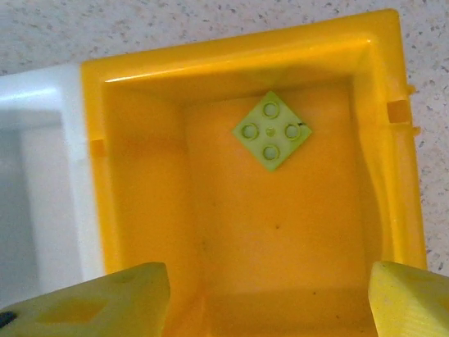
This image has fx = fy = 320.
The TCP must translate sideways to align with the yellow bin located at column 268, row 252, by 0.1 cm right.
Depth-wise, along the approach, the yellow bin located at column 268, row 252 lies in front of the fingers by 8.0 cm.
